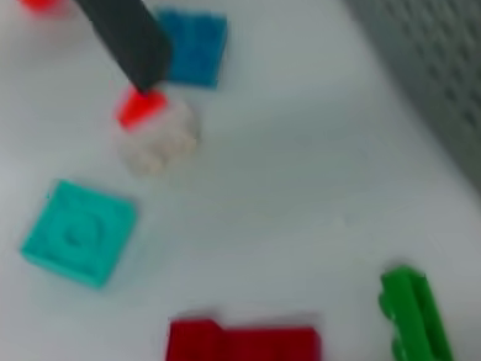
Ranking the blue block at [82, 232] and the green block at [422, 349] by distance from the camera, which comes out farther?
I think the blue block.
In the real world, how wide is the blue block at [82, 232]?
roughly 3.3 centimeters
